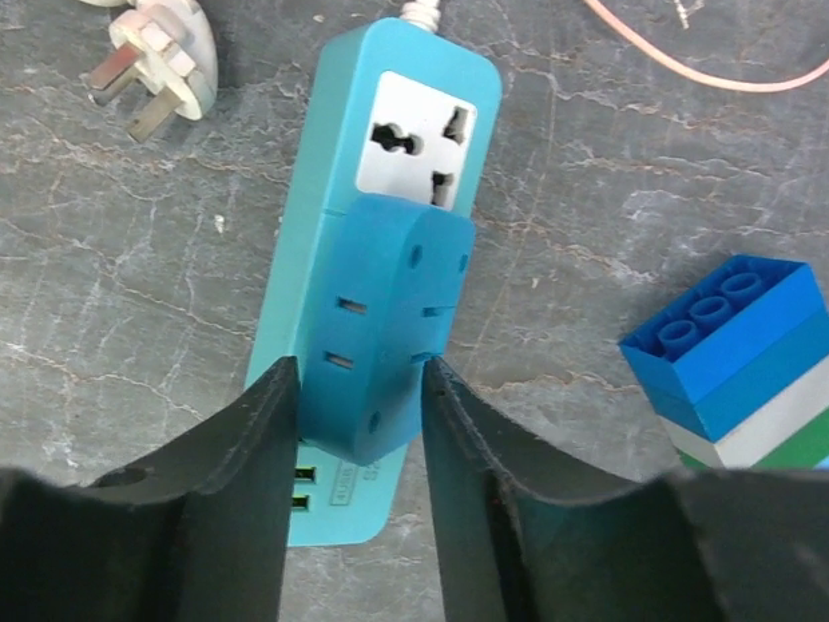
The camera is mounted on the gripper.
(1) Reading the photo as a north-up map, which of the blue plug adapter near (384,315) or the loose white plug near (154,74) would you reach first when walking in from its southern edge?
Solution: the blue plug adapter
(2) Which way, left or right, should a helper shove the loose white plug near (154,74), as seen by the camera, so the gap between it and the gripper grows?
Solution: left
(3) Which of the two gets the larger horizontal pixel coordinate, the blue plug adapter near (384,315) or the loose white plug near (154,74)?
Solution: the blue plug adapter
